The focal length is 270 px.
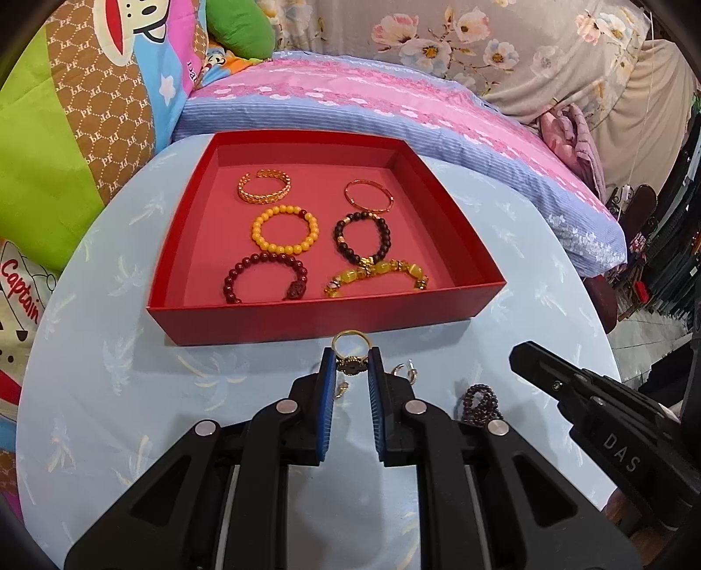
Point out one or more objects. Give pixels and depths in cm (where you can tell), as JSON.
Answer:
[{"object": "red box", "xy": [307, 327], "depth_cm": 16.5}, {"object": "gold ring", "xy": [349, 344]}, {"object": "dark bead bracelet", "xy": [482, 404]}]

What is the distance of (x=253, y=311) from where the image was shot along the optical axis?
0.14m

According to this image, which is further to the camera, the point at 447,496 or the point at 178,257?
the point at 178,257

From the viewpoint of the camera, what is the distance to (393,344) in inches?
7.56

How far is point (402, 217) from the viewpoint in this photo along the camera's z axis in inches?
11.20

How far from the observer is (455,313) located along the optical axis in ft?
0.66

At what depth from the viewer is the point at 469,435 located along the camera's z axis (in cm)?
7.0

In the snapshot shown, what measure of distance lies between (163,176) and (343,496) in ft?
1.26

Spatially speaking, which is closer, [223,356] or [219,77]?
[223,356]

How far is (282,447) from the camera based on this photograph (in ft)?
0.22

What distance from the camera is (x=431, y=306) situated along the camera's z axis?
0.586 ft

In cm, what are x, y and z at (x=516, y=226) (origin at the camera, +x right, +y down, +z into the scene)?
(24.5, -8.7, 33.7)

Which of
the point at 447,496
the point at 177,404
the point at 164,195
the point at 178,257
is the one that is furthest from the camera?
the point at 164,195

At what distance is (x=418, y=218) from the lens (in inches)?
11.34

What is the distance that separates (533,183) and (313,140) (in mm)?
474

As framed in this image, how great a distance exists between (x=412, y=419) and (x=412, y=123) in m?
0.49

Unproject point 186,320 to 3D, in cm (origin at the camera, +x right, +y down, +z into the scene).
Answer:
(-9.3, 2.0, 13.2)

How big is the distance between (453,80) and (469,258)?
1186 mm
